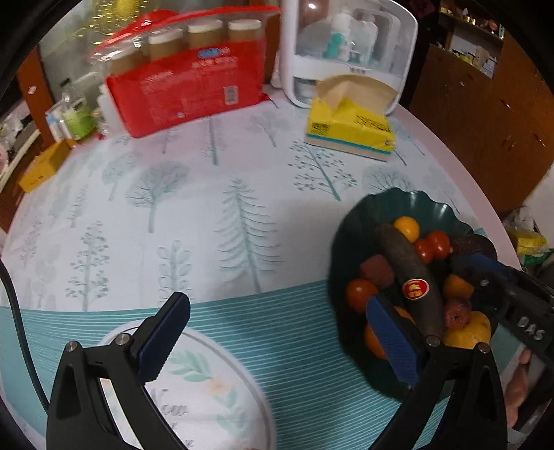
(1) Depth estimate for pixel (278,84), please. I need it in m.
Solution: 0.417
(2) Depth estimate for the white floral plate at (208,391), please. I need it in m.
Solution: 0.135
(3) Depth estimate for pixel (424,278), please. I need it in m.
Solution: 0.149
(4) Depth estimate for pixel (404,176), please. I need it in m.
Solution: 0.276
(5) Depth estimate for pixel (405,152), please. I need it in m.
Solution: 0.311
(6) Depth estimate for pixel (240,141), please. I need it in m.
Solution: 0.299
